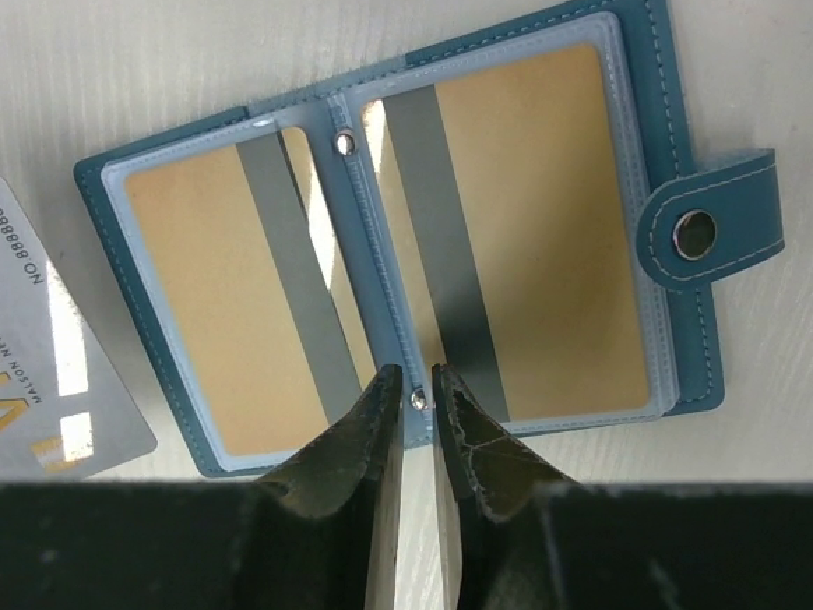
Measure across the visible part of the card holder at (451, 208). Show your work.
Physical size ≈ 17.2 cm
Opposite edges: (152, 361), (773, 161)
Apparent size = sqrt((773 - 152)^2 + (361 - 161)^2) = 652 px
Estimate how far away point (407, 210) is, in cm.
14.5
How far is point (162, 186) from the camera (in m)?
0.158
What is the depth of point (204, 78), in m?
0.157
